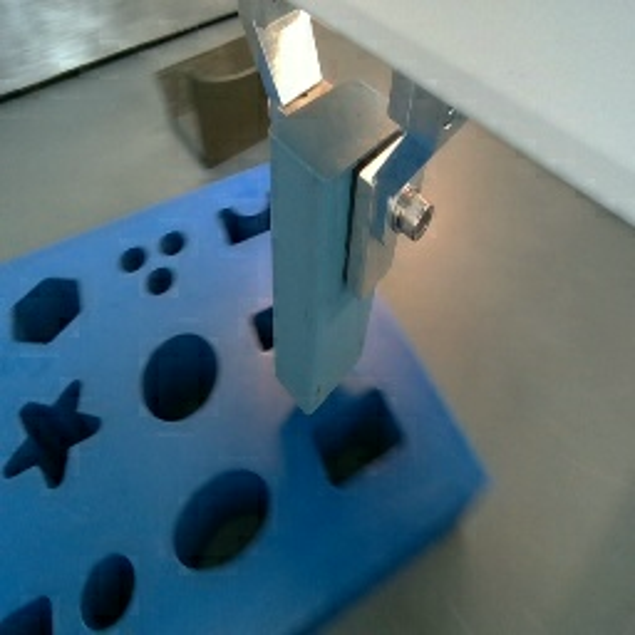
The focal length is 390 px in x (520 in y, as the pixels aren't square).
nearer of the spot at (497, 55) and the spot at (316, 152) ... The spot at (497, 55).
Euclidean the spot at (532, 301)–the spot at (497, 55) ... 28.3 centimeters.
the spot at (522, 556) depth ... 21.6 centimeters.
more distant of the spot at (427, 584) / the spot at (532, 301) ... The spot at (532, 301).
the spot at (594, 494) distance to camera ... 23.2 centimeters.
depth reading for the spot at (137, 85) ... 47.4 centimeters.
